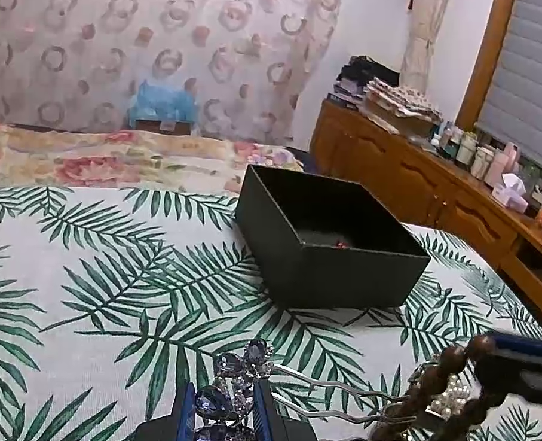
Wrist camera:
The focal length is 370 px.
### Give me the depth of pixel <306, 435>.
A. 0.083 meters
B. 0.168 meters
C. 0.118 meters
A

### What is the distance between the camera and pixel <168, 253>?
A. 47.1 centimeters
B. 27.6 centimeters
B

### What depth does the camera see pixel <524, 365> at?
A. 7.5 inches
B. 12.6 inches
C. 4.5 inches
C

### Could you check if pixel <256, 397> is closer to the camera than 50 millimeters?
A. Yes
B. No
B

